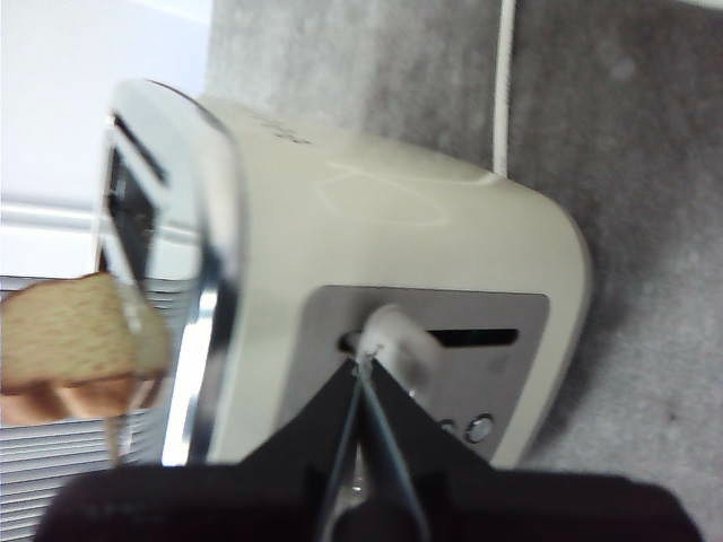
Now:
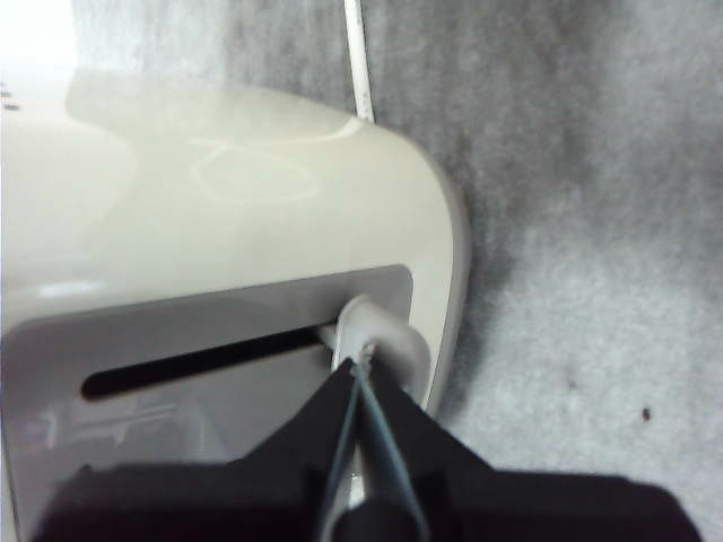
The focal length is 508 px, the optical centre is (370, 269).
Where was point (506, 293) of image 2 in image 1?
[619, 334]
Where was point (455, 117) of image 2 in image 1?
[589, 186]
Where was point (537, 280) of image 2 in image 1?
[649, 325]
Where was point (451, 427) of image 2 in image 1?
[548, 449]
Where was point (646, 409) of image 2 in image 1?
out of view
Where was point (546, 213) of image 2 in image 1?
[664, 271]
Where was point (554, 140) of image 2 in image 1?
[678, 213]
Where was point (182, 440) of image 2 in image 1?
hidden
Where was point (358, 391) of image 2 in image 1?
on the gripper
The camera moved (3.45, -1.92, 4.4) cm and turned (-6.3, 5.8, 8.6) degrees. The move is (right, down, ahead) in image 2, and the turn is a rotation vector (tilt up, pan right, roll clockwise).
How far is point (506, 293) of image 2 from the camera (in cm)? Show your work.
Match in image 1: (619, 334)
Lens distortion: small
Without the rotation = (619, 334) rotated by (6.3, -5.8, -8.6) degrees = (560, 244)
Disparity in x = 560 - 506 = 54 px
Pixels from centre = 560 - 370 = 190 px
Depth = (focal length × move right - pixels from centre × move ahead) / disparity = (508 × 3.45 - 190 × 4.4) / 54 = (1752.6 - 836) / 54 = 916.6 / 54 = 17.0 cm
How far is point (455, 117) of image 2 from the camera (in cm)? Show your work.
Match in image 1: (589, 186)
Lens distortion: small
Without the rotation = (589, 186) rotated by (6.3, -5.8, -8.6) degrees = (517, 104)
Disparity in x = 517 - 455 = 62 px
Pixels from centre = 517 - 370 = 147 px
Depth = (focal length × move right - pixels from centre × move ahead) / disparity = (508 × 3.45 - 147 × 4.4) / 62 = (1752.6 - 646.8) / 62 = 1105.8 / 62 = 17.8 cm
